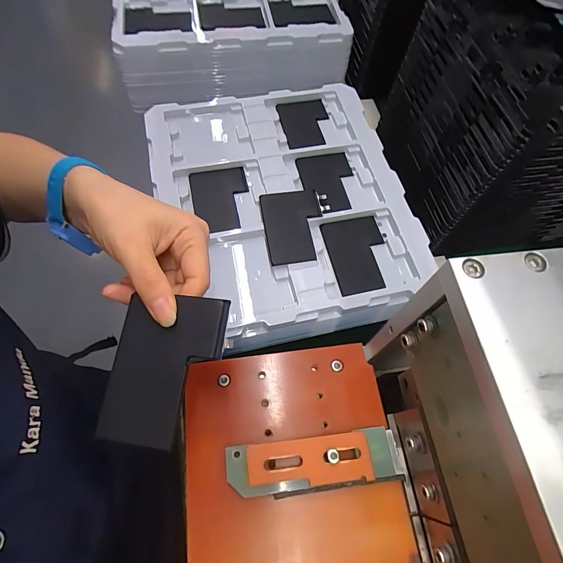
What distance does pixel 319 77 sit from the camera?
0.550 metres

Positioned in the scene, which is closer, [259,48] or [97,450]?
[97,450]

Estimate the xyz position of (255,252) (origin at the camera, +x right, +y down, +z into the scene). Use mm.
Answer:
(-28, -31, 385)

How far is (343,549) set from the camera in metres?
0.220

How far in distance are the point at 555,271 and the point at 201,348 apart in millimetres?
183

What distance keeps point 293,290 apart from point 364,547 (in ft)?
0.688

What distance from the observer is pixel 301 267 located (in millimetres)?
365

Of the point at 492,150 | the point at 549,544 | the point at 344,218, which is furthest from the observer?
the point at 344,218

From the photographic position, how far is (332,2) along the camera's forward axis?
53.6 cm

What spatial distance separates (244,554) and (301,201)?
0.323m

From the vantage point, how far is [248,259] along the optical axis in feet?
1.259

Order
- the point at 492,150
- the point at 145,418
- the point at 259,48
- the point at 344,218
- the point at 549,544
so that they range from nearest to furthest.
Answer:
the point at 549,544 → the point at 145,418 → the point at 492,150 → the point at 344,218 → the point at 259,48

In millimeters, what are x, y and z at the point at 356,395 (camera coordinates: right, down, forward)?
(55, 83, 261)

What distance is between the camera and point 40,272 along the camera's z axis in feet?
2.200

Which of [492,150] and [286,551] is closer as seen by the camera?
[286,551]

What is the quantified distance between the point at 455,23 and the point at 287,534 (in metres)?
0.463

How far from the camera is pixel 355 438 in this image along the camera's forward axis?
0.237m

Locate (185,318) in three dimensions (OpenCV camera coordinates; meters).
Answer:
(-0.059, 0.023, 0.220)

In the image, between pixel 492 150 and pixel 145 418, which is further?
pixel 492 150

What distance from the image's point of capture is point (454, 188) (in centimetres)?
38.4

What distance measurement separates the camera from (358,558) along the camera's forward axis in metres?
0.218

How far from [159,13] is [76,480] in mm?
604

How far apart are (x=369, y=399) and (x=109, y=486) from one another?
19.9 cm
